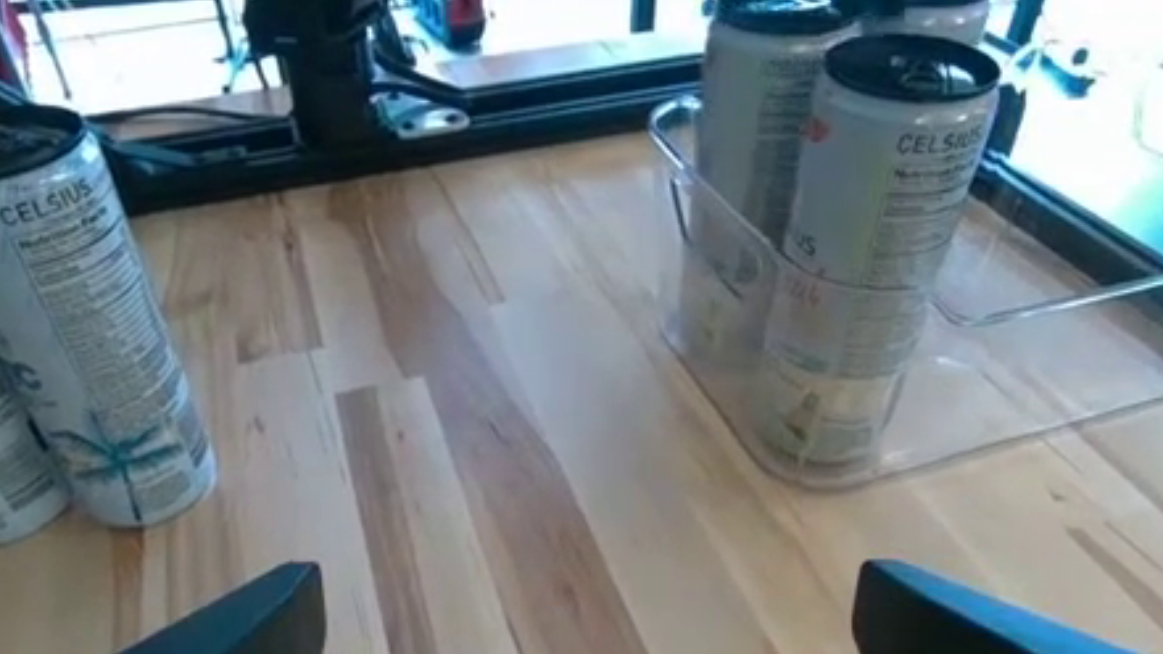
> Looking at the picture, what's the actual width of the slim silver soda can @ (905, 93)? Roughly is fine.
The slim silver soda can @ (905, 93): about 2 inches.
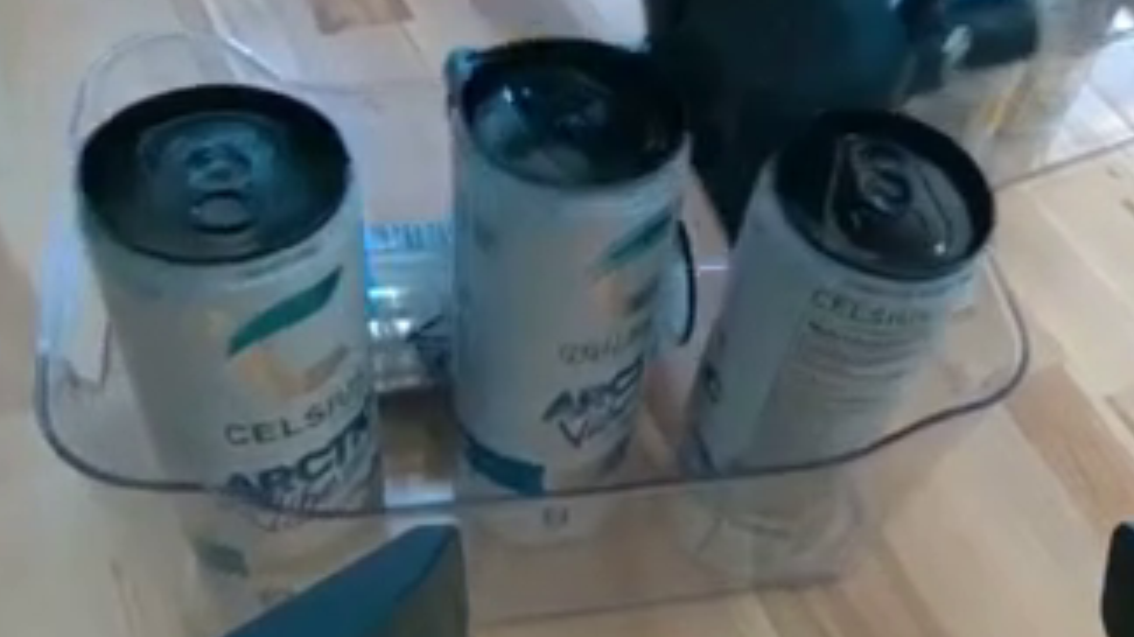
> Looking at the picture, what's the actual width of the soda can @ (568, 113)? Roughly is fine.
The soda can @ (568, 113): about 2 inches.
